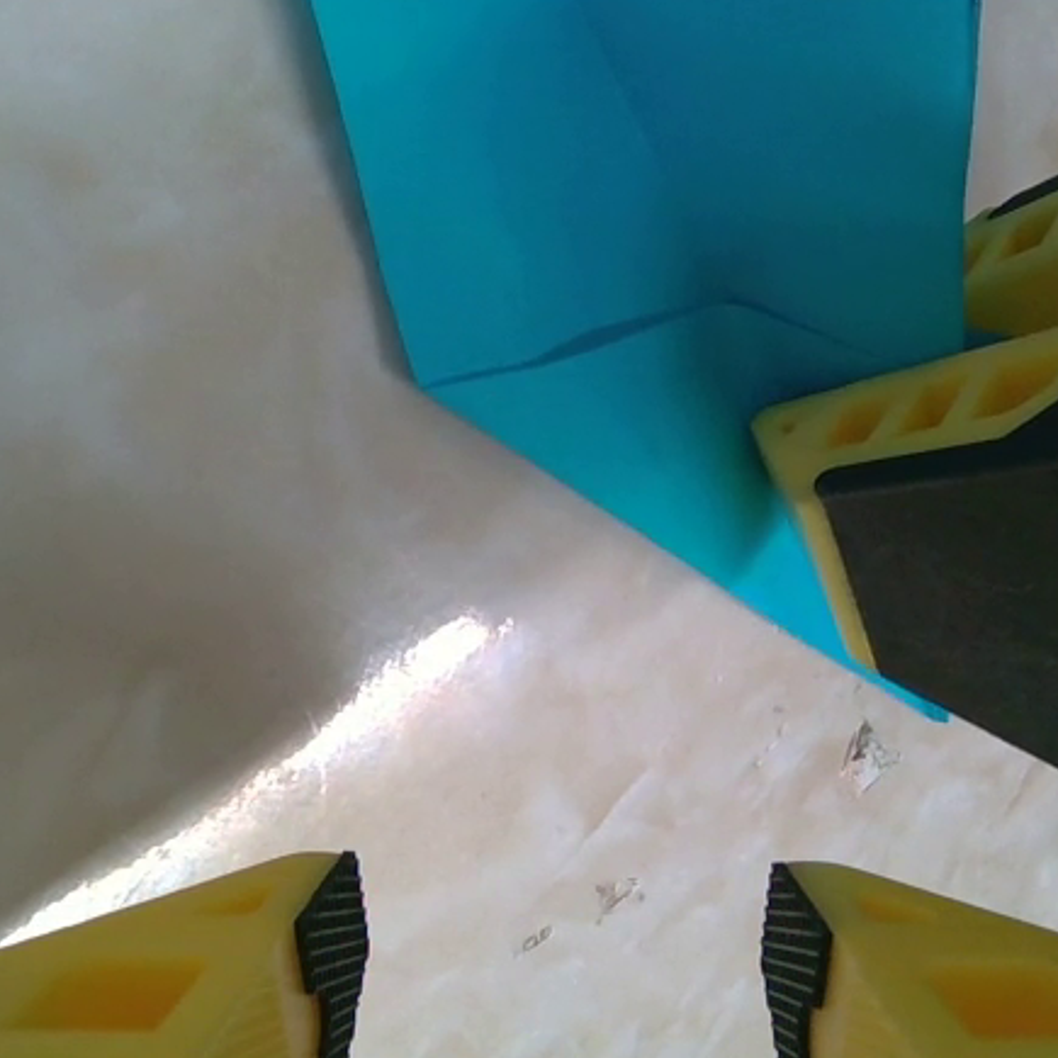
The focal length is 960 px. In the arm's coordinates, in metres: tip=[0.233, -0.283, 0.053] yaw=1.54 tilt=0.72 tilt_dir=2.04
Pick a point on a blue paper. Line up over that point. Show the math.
Blue paper: pixel (662, 188)
Going straight down, the gripper lands at: (379, 784)
Gap right in the picture ≈ 0.044 m
Gap up in the picture ≈ 0.080 m
Picture right, in the arm's axes = (cos(yaw), sin(yaw)) = (cos(1.54), sin(1.54)) = (0.031, 1.000)
Picture up, in the arm's axes = (-sin(yaw), cos(yaw)) = (-1.000, 0.031)
Move = gap right × picture right + gap up × picture up = 0.044 × (0.031, 1.000) + 0.080 × (-1.000, 0.031) = (-0.079, 0.046) m
Target = tip + move = (0.233, -0.283) + (-0.079, 0.046) = (0.154, -0.237) m
Distance to move = √((-0.079)² + 0.046²) = 0.091 m
Lined up to begin with (within 0.02 m)? 0.091 ≥ 0.02, so no
